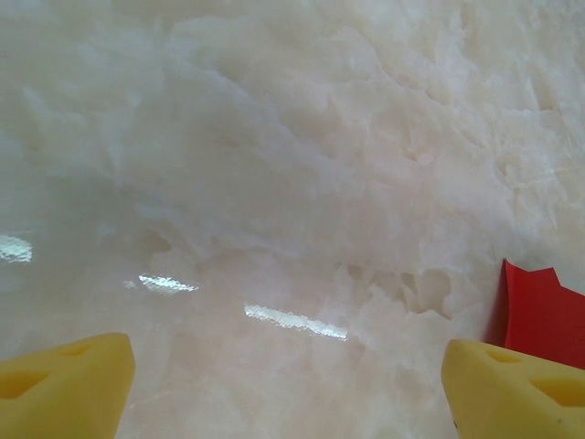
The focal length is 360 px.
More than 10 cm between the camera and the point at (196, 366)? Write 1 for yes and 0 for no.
1
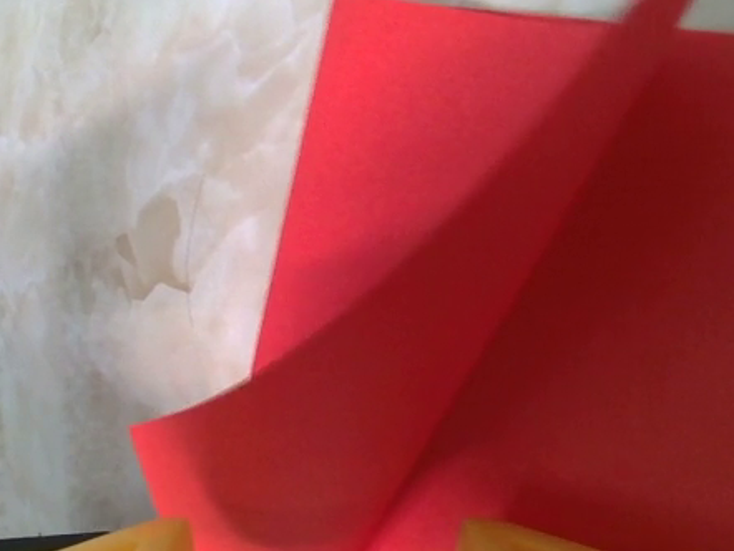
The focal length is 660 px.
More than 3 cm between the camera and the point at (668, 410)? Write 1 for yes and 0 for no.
1
